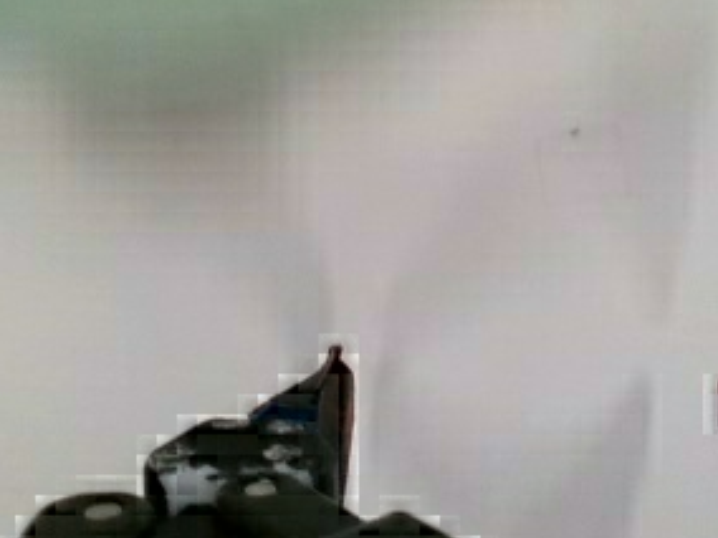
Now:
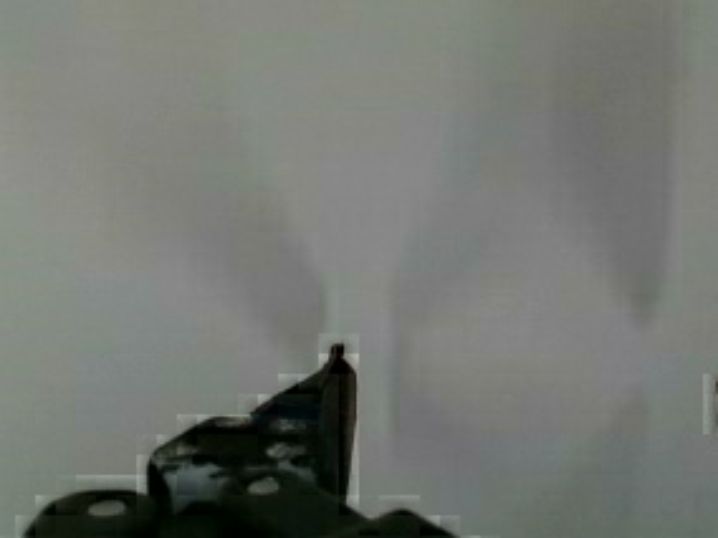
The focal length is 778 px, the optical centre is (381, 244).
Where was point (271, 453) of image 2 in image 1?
on the gripper
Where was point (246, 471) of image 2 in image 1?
on the gripper
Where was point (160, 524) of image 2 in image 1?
on the gripper
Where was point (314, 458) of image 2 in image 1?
on the gripper
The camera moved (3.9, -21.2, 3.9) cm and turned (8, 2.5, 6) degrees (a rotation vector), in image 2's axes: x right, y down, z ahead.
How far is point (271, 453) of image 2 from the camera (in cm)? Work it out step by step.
Same point in image 1: it moves with the camera, so can't triangulate
Estimated depth ≈ 11.5 cm
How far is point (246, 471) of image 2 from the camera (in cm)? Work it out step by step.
Same point in image 1: it moves with the camera, so can't triangulate
Estimated depth ≈ 10.9 cm
